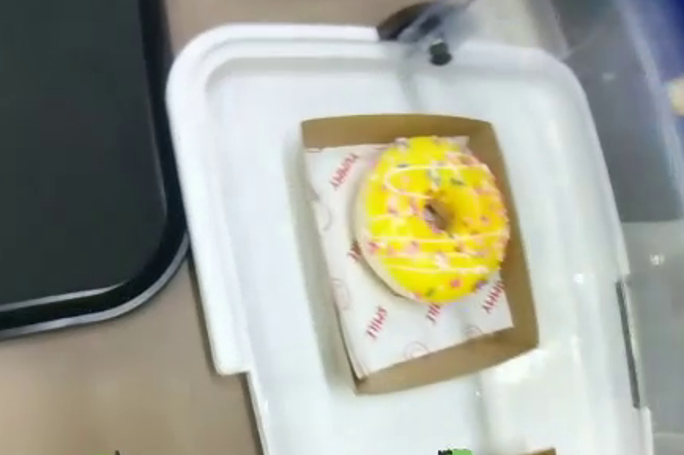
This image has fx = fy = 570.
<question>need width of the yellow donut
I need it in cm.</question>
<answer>around 8.9 cm</answer>
